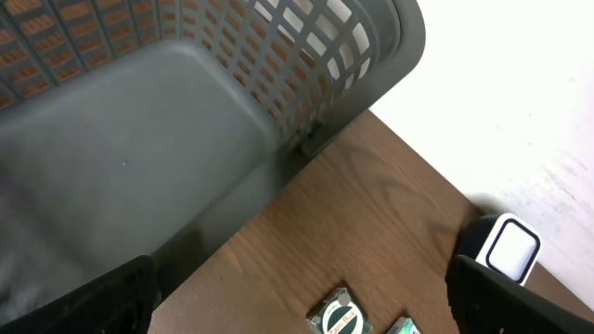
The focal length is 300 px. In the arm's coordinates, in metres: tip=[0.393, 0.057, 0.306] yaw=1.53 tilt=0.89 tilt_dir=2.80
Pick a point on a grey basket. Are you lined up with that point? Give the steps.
Grey basket: pixel (213, 86)
Spot straight below the gripper: (206, 283)
Error right in the picture ~ -0.025 m (as if seen from straight overhead; perspective puts the point's pixel right of the landing spot)
Error up in the picture ~ 0.253 m
Picture right, in the arm's axes = (cos(yaw), sin(yaw)) = (cos(1.53), sin(1.53)) = (0.041, 0.999)
Picture up, in the arm's axes = (-sin(yaw), cos(yaw)) = (-0.999, 0.041)
Move = error right * picture right + error up * picture up = -0.025 * (0.041, 0.999) + 0.253 * (-0.999, 0.041) = (-0.254, -0.015) m
New position = tip + move = (0.393, 0.057) + (-0.254, -0.015) = (0.139, 0.042) m
Distance to move = sqrt((-0.254)**2 + (-0.015)**2) = 0.254 m
Lined up (within 0.02 m)? 0.254 >= 0.02, so no
